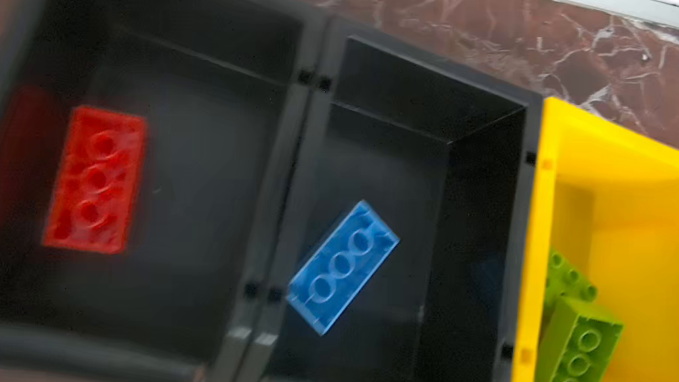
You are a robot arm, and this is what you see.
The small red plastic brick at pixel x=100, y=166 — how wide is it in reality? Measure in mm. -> 37
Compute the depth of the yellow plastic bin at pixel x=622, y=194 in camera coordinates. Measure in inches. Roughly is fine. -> 12
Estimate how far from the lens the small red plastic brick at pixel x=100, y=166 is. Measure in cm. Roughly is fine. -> 22
